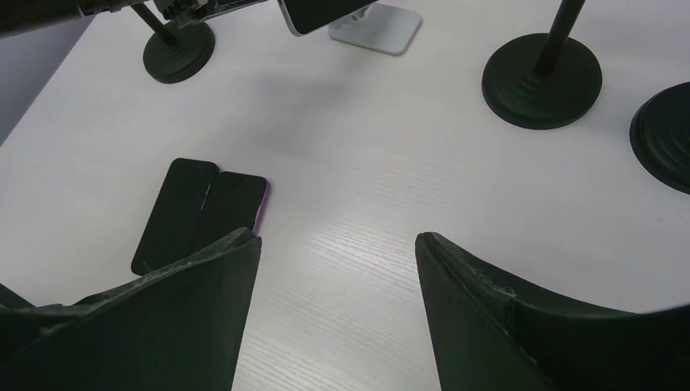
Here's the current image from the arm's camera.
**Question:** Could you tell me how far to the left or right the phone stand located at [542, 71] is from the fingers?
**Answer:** It's 202 millimetres right.

